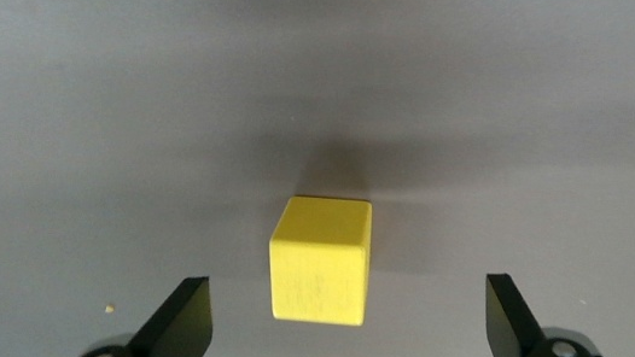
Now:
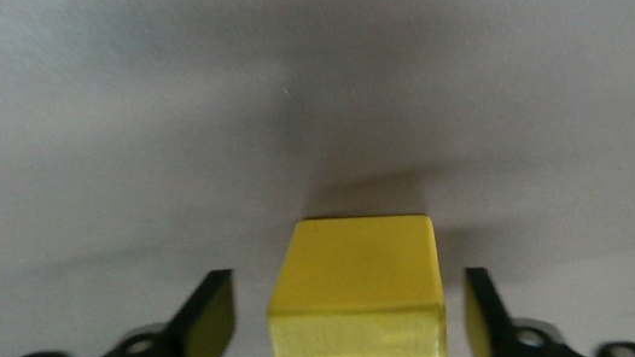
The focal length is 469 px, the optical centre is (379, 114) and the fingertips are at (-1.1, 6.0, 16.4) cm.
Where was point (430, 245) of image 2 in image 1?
[368, 220]
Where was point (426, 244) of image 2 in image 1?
[366, 216]
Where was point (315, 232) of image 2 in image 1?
[300, 203]
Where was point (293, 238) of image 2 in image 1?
[287, 205]
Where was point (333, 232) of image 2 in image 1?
[311, 204]
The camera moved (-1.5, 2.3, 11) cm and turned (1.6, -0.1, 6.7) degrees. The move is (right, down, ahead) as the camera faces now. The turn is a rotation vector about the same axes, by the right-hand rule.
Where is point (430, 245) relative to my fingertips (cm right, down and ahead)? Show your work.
Same point in image 1: (368, 220)
Lens distortion: small
Without the rotation = (368, 220) rotated by (-1.6, 0.1, -6.7) degrees = (382, 234)
Parallax in x = 382 - 430 = -48 px
Pixels from centre = 382 - 379 = 3 px
Depth = (focal length · move right - pixels from centre · move ahead) / parallax = (469 · (-1.5) - 3 · 11) / (-48) = (-703.5 - 33) / (-48) = -736.5 / (-48) = 15.3 cm
Right of the camera = (x - centre x) · depth / focal length = (430 - 379) · 15.3 / 469 = 1.7 cm
Down from the camera = (y - centre y) · depth / focal length = (245 - 114) · 15.3 / 469 = 4.3 cm
From the fingertips = (right, down, depth) - fingertips = (1.7, 4.3, 15.3) - (-1.1, 6.0, 16.4) = (2.8, -1.7, -1.1) cm
Would closing now pinch that exact spot? maybe
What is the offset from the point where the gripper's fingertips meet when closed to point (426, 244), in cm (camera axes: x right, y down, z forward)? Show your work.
Same point in image 1: (366, 216)
Lens distortion: small
Without the rotation = (366, 216) rotated by (-1.6, 0.1, -6.7) degrees = (380, 231)
Parallax in x = 380 - 426 = -46 px
Pixels from centre = 380 - 379 = 1 px
Depth = (focal length · move right - pixels from centre · move ahead) / parallax = (469 · (-1.5) - 1 · 11) / (-46) = (-703.5 - 11) / (-46) = -714.5 / (-46) = 15.5 cm
Right of the camera = (x - centre x) · depth / focal length = (426 - 379) · 15.5 / 469 = 1.6 cm
Down from the camera = (y - centre y) · depth / focal length = (244 - 114) · 15.5 / 469 = 4.3 cm
From the fingertips = (right, down, depth) - fingertips = (1.6, 4.3, 15.5) - (-1.1, 6.0, 16.4) = (2.7, -1.7, -0.9) cm
Would closing now pinch that exact spot? maybe
